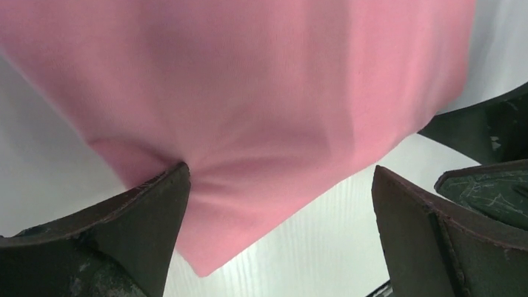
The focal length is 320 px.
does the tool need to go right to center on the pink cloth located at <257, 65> no
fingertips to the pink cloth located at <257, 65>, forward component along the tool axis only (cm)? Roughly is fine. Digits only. 4
